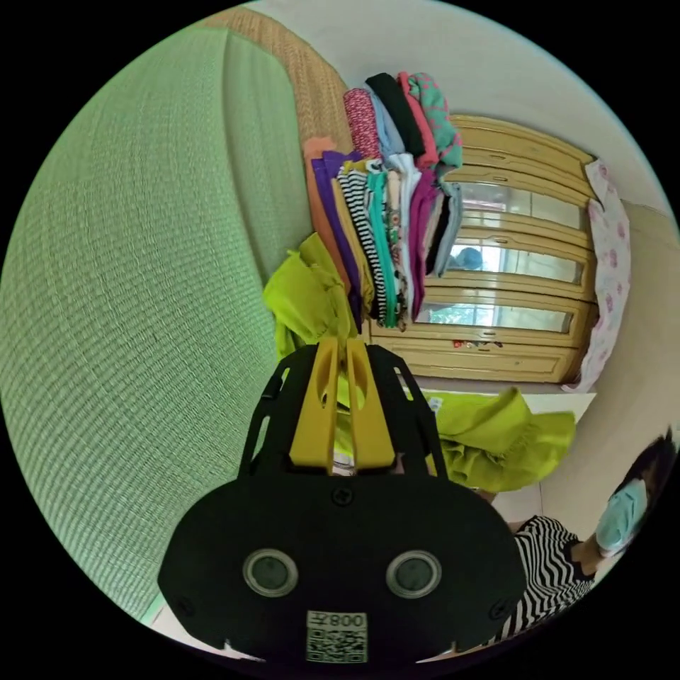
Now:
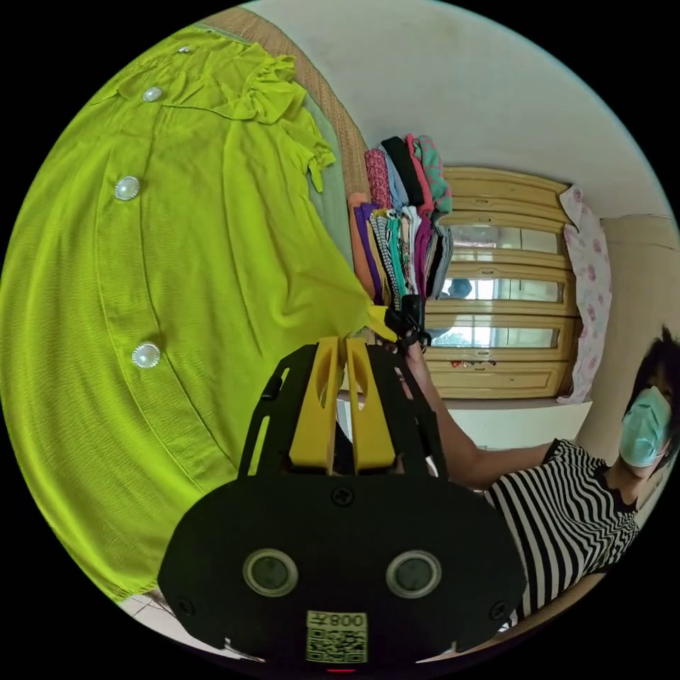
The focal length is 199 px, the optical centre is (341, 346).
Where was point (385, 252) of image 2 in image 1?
[363, 225]
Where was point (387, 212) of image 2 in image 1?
[367, 163]
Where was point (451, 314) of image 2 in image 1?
[452, 287]
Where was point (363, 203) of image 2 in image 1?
[326, 153]
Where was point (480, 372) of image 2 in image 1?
[484, 353]
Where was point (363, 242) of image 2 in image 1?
[326, 206]
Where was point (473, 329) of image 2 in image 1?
[476, 305]
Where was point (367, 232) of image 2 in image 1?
[334, 194]
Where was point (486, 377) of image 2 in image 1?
[490, 359]
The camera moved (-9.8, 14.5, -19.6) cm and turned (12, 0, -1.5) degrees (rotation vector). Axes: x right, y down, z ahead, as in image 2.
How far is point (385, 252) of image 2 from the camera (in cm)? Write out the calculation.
In image 1: (363, 225)
Lens distortion: too large to triangulate
Depth ≈ 63.6 cm
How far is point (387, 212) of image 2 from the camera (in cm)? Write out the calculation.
In image 1: (367, 163)
Lens distortion: too large to triangulate
Depth ≈ 61.4 cm
